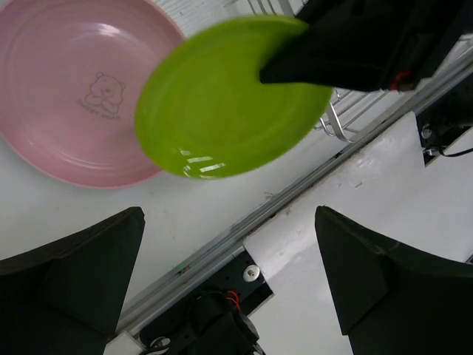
Please say whether the green plate at <211, 122> lies to the right of the robot's hand. Answer: No.
Tell me which way, left or right, the TCP should go for the pink plate at <79, 58>. Answer: Left.
The pink plate at <79, 58>: how far in front of the fingers, along the direction the hand points? Answer: About 7.8 inches.
Quick check: fingertips to the green plate at <211, 122>, along the approach axis, how far? Answer: About 3.9 inches.
